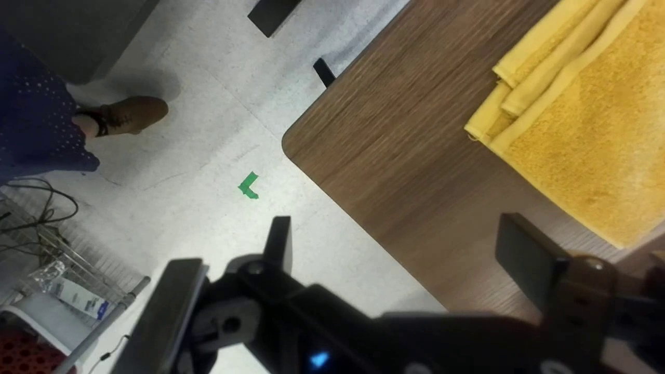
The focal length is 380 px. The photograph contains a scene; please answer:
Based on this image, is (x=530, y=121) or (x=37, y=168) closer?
(x=530, y=121)

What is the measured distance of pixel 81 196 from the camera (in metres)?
1.171

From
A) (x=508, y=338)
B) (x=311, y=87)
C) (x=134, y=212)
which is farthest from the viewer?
(x=134, y=212)

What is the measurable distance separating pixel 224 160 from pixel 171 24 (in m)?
0.370

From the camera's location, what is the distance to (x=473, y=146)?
0.319 meters

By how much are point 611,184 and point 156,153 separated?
1084 mm

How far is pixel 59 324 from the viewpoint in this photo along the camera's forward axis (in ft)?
3.525

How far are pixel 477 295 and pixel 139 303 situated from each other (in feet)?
4.059

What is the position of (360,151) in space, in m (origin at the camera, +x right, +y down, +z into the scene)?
(0.024, -0.032, 0.332)

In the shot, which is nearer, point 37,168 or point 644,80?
point 644,80

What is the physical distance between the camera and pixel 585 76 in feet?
0.891

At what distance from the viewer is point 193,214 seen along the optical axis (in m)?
1.163

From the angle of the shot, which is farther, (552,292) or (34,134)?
(34,134)

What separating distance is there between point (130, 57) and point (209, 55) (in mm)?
212

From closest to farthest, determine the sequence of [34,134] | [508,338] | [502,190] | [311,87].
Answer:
[508,338] → [502,190] → [34,134] → [311,87]

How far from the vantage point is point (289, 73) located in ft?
3.196

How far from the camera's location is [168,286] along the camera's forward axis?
103 mm

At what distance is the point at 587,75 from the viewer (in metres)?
0.271

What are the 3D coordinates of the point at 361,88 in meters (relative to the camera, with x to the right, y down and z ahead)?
(0.024, -0.082, 0.312)

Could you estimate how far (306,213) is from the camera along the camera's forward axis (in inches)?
44.30

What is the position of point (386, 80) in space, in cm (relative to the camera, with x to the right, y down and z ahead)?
(4.4, -8.7, 30.8)

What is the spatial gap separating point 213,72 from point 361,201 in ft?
2.590

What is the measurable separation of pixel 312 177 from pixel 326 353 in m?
0.271
